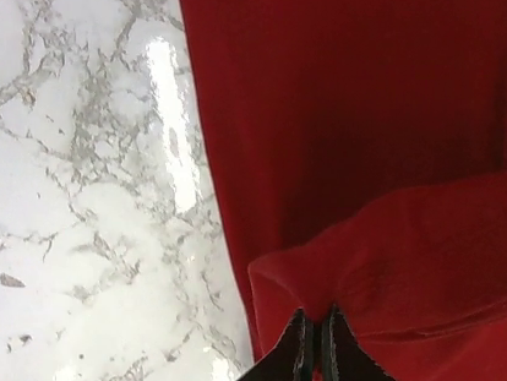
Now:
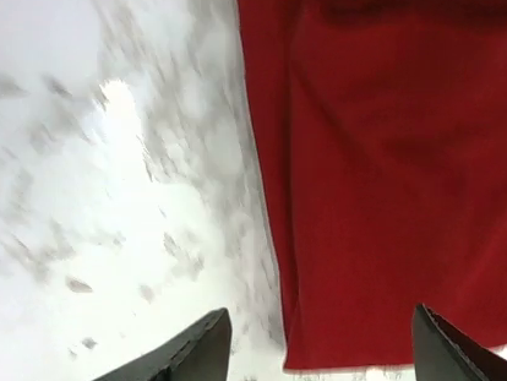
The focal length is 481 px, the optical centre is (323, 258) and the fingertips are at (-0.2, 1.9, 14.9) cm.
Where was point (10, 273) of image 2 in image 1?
out of view
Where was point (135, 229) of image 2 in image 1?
[66, 229]
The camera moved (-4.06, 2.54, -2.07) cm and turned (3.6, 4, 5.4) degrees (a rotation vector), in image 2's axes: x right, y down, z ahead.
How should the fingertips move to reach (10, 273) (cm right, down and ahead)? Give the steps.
Match in image 1: out of view, so can't triangulate
Depth by eye ~ 22.2 cm
Right of the camera ~ -14.7 cm
Down from the camera ~ 0.7 cm
Offset = (right, down, depth) - fingertips = (-14.7, 0.7, 22.2) - (-0.2, 1.9, 14.9) = (-14.5, -1.2, 7.3) cm
If I closed now, would that point be between the fingertips? no
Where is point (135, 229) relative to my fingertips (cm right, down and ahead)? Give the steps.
Match in image 1: (66, 229)
Lens distortion: small
Corrected for the turn = (66, 229) rotated by (-3.6, -4, -5.4) degrees = (21, 286)
Shift in x = 21 - 135 = -114 px
Pixels from centre = 21 - 323 = -302 px
Depth = (focal length * move right - pixels from centre * move ahead) / shift = (481 * (-4.06) - (-302) * (-2.07)) / (-114) = (-1952.86 - 625.14) / (-114) = -2578 / (-114) = 22.6 cm
Right of the camera = (x - centre x) * depth / focal length = (135 - 323) * 22.6 / 481 = -8.8 cm
Down from the camera = (y - centre y) * depth / focal length = (229 - 258) * 22.6 / 481 = -1.4 cm
Offset = (right, down, depth) - fingertips = (-8.8, -1.4, 22.6) - (-0.2, 1.9, 14.9) = (-8.6, -3.3, 7.7) cm
If I closed now, would that point be between the fingertips? no
